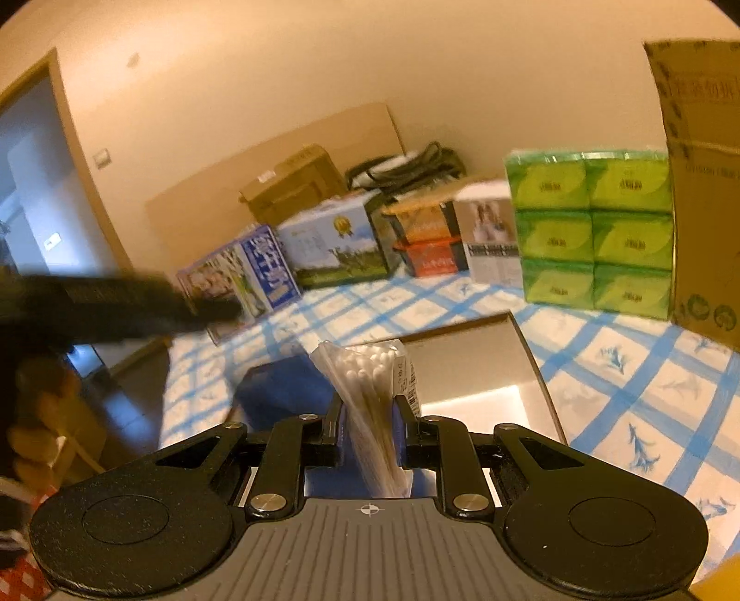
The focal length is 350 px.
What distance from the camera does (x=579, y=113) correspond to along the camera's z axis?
781 millimetres

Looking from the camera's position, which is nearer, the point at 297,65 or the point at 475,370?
the point at 475,370

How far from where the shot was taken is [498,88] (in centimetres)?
98.9

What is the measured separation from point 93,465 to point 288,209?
4.561 ft

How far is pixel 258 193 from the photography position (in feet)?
4.408

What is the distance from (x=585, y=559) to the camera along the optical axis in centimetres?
3.9

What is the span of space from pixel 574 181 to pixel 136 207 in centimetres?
172.6

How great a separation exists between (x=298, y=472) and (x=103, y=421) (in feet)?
9.088

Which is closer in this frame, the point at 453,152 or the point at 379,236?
the point at 379,236

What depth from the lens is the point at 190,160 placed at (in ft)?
4.486

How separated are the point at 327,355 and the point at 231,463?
74 mm

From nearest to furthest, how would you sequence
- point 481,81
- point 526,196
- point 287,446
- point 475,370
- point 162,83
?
point 287,446, point 475,370, point 526,196, point 481,81, point 162,83

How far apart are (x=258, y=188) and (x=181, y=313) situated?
1.396m

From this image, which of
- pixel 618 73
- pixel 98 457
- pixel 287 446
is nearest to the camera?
pixel 287 446

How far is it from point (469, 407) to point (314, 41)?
1.878 m

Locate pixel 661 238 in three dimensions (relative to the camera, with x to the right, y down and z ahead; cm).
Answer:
(40.4, -11.0, 34.2)

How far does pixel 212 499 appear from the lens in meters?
0.058

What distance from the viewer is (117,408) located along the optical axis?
2.004 metres

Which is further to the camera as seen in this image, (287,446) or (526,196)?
(526,196)

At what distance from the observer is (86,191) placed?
1.175 m

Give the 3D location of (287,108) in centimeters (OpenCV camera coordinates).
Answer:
(-41.2, -104.6, 146.3)

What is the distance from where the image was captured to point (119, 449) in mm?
1543

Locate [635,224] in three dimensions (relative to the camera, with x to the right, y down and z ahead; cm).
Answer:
(37.1, -13.1, 36.6)
